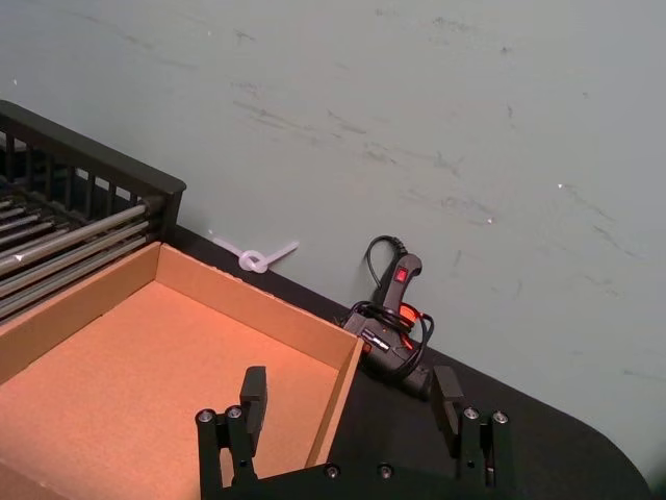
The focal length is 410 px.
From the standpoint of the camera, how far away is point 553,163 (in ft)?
1.111

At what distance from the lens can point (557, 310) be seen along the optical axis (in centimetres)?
38.2

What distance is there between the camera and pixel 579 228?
351 mm

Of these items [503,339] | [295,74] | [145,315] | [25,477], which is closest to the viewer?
[25,477]

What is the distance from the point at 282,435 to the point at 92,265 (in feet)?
0.601

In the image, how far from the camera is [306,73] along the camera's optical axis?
0.370 meters

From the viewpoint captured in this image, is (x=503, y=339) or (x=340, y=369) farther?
(x=503, y=339)

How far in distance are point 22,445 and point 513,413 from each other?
38.1 cm

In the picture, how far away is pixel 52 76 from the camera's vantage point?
17.92 inches

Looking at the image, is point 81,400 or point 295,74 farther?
point 295,74

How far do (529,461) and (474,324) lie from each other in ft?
0.420

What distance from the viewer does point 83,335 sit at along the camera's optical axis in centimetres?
29.4

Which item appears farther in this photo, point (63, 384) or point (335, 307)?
point (335, 307)

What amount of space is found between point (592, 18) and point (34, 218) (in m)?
0.490

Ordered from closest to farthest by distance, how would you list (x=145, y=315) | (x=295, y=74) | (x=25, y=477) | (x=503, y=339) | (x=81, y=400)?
(x=25, y=477)
(x=81, y=400)
(x=145, y=315)
(x=295, y=74)
(x=503, y=339)

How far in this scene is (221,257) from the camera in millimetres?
444

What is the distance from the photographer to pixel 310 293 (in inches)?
17.59

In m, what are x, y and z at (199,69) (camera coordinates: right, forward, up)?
(-0.133, 0.399, 0.183)

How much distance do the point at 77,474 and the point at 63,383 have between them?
64mm

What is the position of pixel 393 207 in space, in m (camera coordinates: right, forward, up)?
(0.056, 0.392, 0.046)

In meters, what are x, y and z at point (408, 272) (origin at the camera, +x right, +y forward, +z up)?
(0.068, 0.382, -0.015)

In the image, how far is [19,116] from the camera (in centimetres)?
36.6

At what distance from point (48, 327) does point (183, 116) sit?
25.0 centimetres
